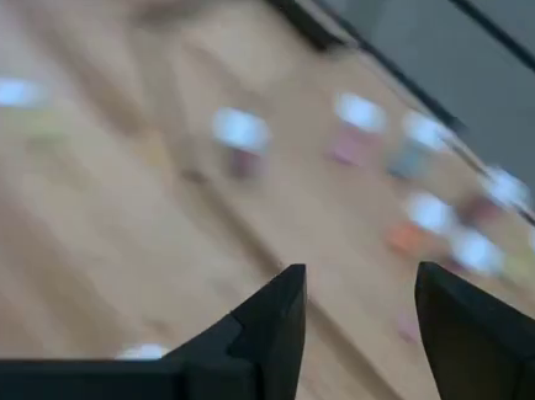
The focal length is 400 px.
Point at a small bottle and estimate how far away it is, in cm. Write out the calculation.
Location: (361, 116)
Edges: (340, 128), (381, 132)
Span in pixels = sqrt((381 - 340)^2 + (132 - 128)^2) = 41 px
Actual span ≈ 3.9 cm
Distance from the camera = focal length * actual span / span in pixels = 400 * 3.9 / 41 = 38.0 cm
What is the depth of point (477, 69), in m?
1.689
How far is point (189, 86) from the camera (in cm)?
40.2
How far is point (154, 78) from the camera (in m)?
0.398
